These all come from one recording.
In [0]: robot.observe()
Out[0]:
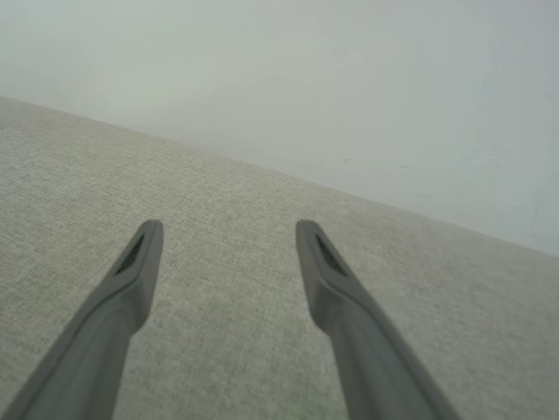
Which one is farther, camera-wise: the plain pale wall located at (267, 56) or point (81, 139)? The plain pale wall located at (267, 56)
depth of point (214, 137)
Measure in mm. 509 millimeters
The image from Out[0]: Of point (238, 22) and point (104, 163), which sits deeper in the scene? Point (238, 22)
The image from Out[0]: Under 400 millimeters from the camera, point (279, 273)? Yes
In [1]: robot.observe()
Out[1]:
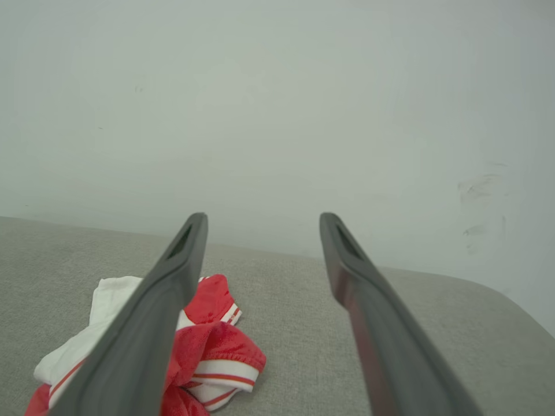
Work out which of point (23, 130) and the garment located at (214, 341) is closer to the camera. The garment located at (214, 341)
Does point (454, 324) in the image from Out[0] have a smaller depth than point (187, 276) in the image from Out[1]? No
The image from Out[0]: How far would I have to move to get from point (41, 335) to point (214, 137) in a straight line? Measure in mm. 435 millimeters
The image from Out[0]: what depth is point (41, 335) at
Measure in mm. 103 millimeters
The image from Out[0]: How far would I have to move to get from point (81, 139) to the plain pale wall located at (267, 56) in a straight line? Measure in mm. 278 millimeters
